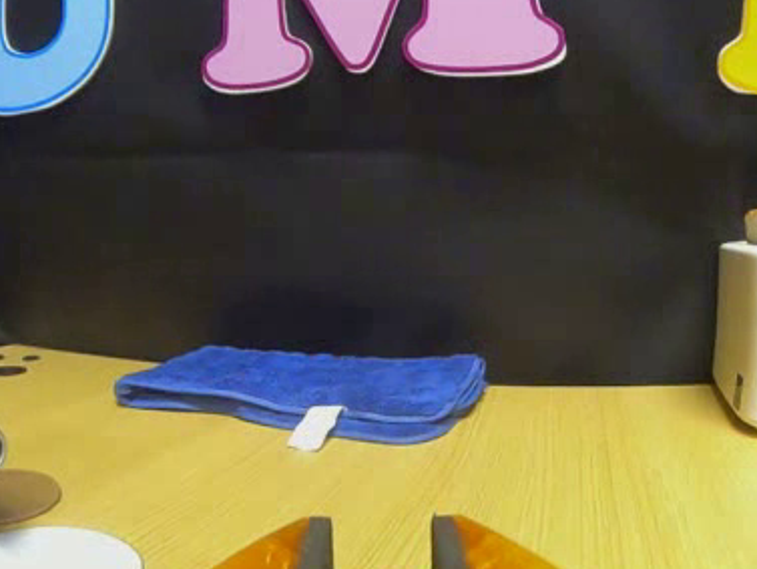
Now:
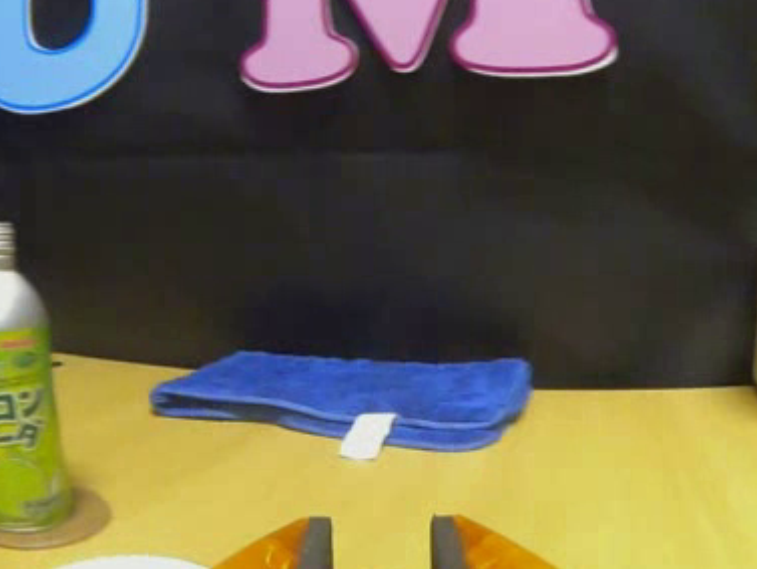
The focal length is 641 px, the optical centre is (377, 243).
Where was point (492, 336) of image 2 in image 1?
[447, 332]
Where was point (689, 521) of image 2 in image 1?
[617, 518]
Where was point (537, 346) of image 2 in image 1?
[491, 343]
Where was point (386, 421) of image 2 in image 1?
[334, 413]
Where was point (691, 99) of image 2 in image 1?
[645, 97]
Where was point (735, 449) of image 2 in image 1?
[685, 447]
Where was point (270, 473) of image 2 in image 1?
[219, 462]
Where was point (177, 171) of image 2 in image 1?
[143, 171]
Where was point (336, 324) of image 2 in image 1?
[296, 320]
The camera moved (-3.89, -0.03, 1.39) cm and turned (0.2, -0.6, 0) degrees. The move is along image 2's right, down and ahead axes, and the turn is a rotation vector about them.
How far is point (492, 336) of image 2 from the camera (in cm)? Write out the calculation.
Same point in image 1: (447, 332)
Lens distortion: too large to triangulate
Estimated depth ≈ 66.6 cm
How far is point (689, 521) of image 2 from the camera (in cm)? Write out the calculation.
Same point in image 1: (617, 518)
Lens distortion: too large to triangulate
Estimated depth ≈ 31.8 cm
